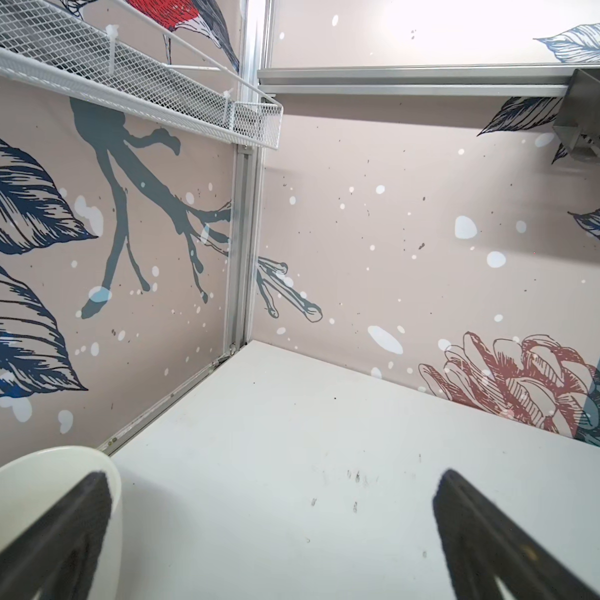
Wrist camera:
From the camera, how far is the white mug at pixel x=13, y=496? Use a full sentence.
The depth at the white mug at pixel x=13, y=496 is 195 mm.
I need to line up with the white mug at pixel x=13, y=496. How far sideways? Use a full sentence.
To be in line with the white mug at pixel x=13, y=496, the fingertips should slide 148 mm left.
